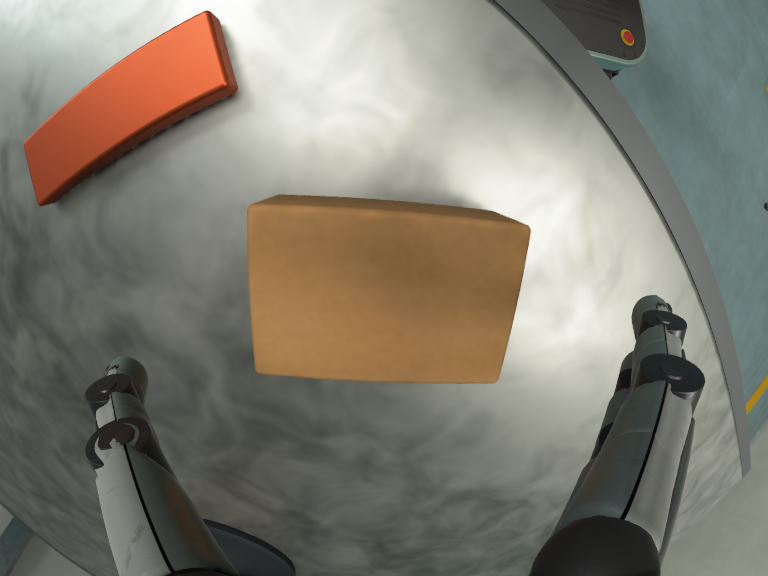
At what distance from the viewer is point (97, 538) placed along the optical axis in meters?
0.310

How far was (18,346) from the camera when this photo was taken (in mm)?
200

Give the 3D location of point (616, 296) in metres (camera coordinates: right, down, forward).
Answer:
(0.162, 0.006, 0.210)

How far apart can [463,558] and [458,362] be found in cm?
31.8

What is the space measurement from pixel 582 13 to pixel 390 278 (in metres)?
0.944

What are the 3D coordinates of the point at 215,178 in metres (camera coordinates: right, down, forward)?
(-0.092, -0.060, 0.173)

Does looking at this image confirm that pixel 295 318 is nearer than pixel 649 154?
Yes

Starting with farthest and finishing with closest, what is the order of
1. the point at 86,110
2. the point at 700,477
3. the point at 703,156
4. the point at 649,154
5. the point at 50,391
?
the point at 703,156, the point at 700,477, the point at 50,391, the point at 649,154, the point at 86,110

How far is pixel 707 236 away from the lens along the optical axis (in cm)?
106.7

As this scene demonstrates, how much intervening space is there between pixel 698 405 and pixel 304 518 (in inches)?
16.71

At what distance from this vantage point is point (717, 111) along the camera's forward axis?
882 millimetres

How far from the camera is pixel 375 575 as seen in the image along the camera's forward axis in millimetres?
318

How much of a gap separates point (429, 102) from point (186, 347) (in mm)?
209

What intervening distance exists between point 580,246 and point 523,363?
8.6cm

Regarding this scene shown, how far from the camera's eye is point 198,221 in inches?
7.08

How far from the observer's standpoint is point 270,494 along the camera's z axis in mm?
257

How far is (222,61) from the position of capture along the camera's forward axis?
0.451 feet

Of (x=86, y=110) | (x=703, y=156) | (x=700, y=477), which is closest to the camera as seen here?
(x=86, y=110)

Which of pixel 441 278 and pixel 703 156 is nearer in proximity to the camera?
pixel 441 278

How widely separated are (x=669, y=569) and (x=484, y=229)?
12.486 ft

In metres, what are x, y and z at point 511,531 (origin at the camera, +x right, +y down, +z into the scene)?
(0.136, 0.260, 0.299)

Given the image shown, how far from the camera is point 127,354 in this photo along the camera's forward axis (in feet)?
0.676

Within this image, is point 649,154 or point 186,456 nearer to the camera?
point 649,154
